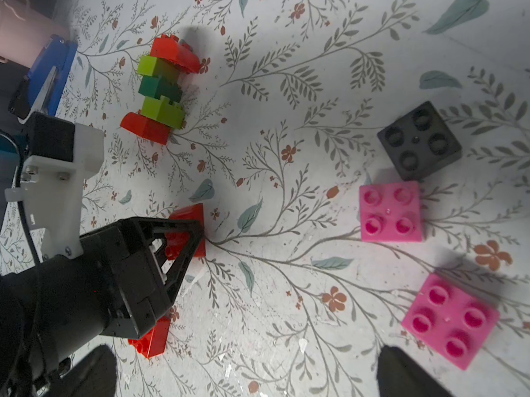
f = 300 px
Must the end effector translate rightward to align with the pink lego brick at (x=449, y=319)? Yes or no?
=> yes
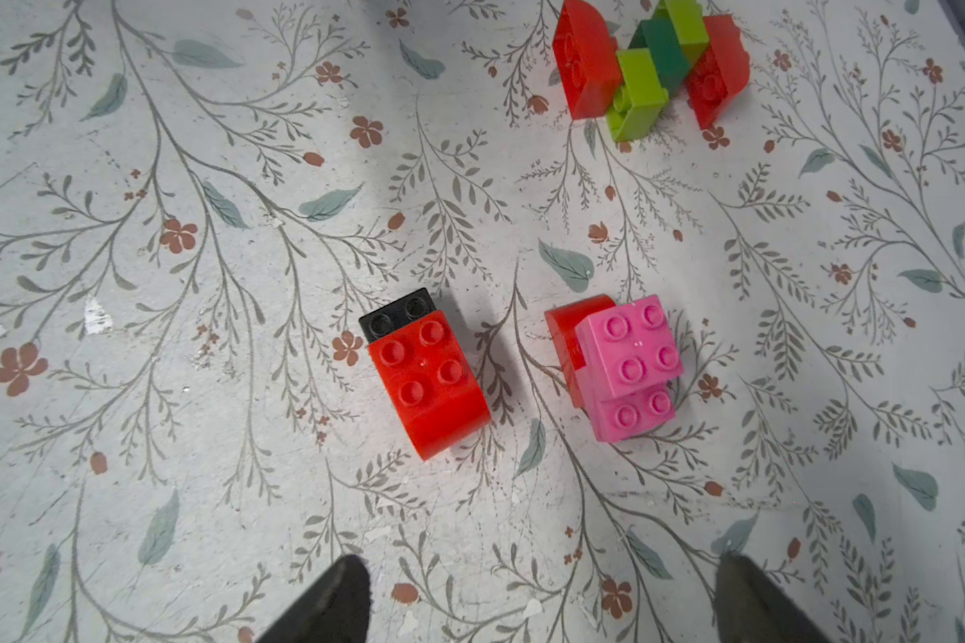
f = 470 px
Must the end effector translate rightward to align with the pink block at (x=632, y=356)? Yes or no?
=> yes
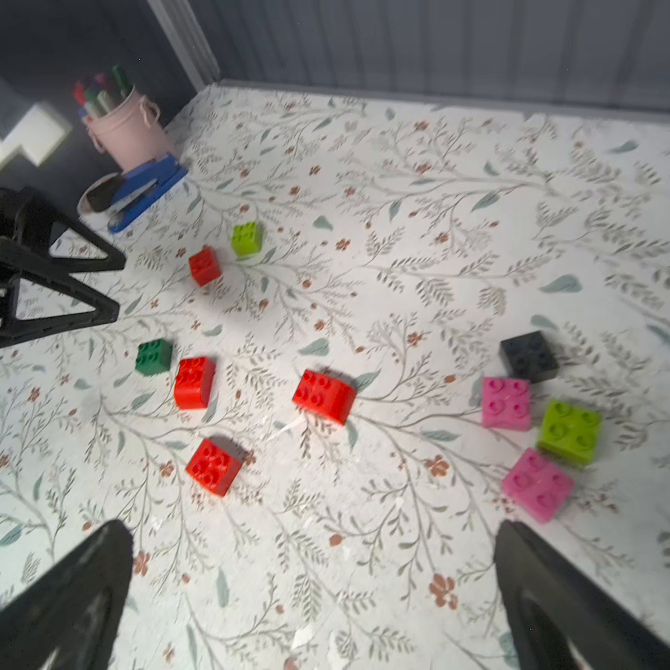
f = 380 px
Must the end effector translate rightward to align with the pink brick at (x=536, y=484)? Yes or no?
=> yes
